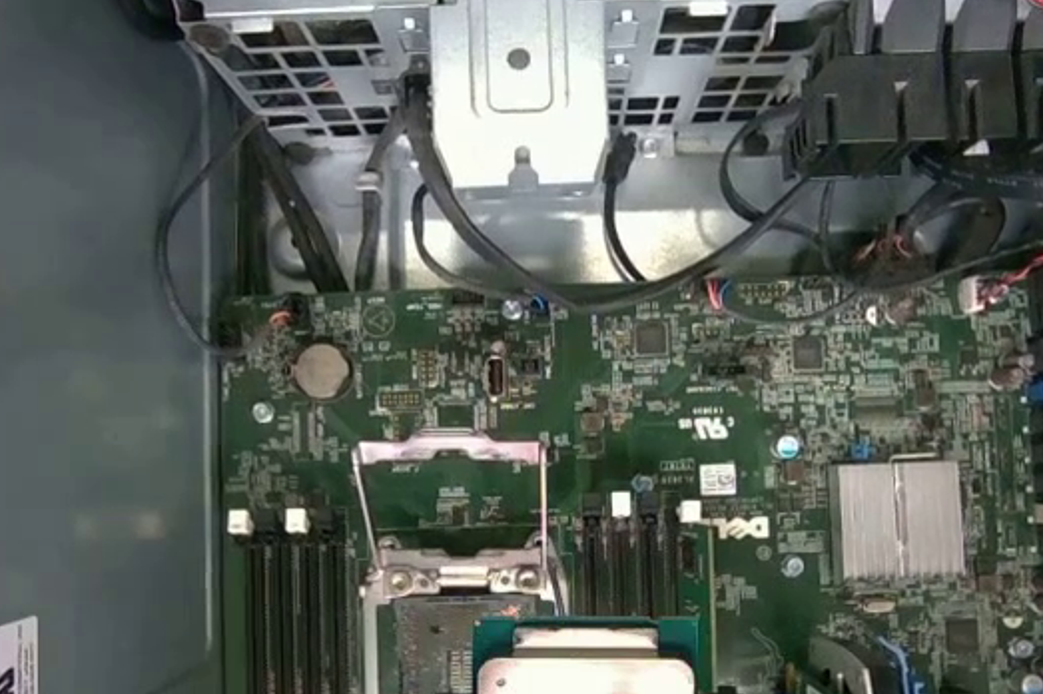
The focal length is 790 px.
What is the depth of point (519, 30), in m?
0.219
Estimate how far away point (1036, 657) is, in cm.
28.8
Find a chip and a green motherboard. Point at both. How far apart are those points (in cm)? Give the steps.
Chip: pixel (653, 332), depth ≈ 29.5 cm
Green motherboard: pixel (784, 481), depth ≈ 29.2 cm
Difference in the image plane ≈ 7.3 cm
Depth difference = 29.5 − 29.2 = 0.3 cm
Straight-line distance = √(difference in the image plane² + depth difference²) = √(7.3² + 0.3²) = 7.3 cm
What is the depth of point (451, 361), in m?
0.296
